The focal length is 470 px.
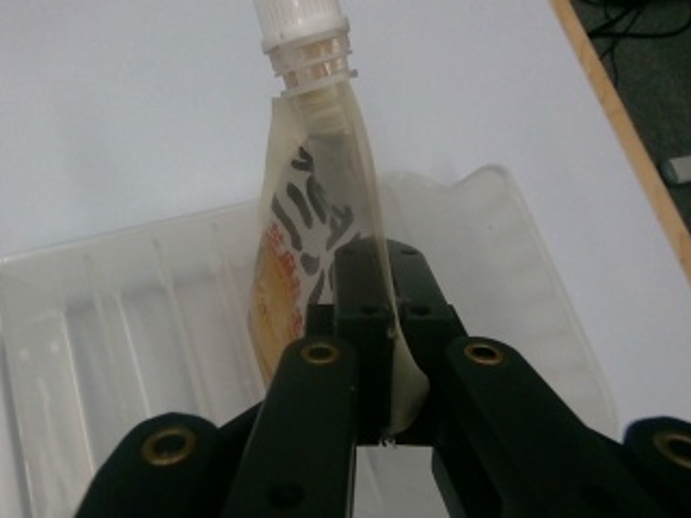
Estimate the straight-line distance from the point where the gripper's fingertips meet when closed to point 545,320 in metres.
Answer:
0.112

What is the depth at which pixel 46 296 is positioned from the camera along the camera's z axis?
19.6cm

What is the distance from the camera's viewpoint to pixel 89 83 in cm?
25.7

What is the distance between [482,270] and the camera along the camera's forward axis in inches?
8.28

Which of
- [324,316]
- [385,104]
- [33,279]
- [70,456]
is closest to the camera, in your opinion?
[324,316]

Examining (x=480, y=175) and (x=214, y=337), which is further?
(x=214, y=337)

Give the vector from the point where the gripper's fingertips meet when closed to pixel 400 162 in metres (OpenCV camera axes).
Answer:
(0.029, -0.066, 0.181)

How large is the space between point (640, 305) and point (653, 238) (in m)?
0.053

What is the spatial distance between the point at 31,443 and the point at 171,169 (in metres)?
0.148

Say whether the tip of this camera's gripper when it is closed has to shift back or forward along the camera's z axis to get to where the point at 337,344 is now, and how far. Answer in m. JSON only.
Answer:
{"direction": "back", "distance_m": 0.037}

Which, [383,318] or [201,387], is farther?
[201,387]

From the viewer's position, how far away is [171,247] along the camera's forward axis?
193 mm

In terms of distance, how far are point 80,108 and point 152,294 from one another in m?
0.114

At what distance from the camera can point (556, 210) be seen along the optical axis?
12.32 inches

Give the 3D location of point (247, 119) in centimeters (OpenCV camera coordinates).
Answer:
(-5.8, -8.2, 27.5)

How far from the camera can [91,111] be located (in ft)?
0.829

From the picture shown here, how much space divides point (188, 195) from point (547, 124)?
0.249m

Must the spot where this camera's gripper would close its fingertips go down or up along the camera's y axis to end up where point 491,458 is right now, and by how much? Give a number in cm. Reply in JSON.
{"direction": "down", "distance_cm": 1.8}

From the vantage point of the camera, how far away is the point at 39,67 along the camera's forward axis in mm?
252

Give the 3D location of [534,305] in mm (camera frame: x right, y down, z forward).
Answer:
(77, 19, 195)

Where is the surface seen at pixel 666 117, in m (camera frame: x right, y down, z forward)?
(0.906, -0.400, 1.354)

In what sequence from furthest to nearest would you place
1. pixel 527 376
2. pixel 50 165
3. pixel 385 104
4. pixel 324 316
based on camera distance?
pixel 385 104 > pixel 50 165 > pixel 324 316 > pixel 527 376

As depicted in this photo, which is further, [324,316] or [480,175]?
[480,175]

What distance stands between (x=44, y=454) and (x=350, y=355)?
19.6cm

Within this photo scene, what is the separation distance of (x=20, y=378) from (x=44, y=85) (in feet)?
0.519

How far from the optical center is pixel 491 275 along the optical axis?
208 millimetres

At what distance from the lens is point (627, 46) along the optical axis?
1405 millimetres
